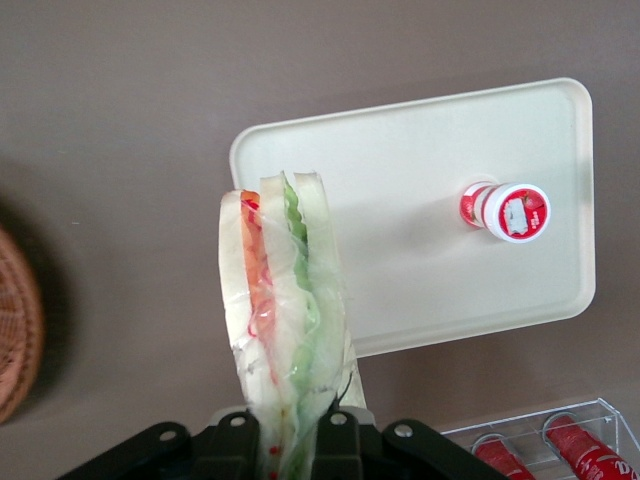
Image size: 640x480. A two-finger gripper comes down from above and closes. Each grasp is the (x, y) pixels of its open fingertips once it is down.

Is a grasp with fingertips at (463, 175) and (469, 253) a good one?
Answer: No

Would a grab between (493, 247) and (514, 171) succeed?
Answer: Yes

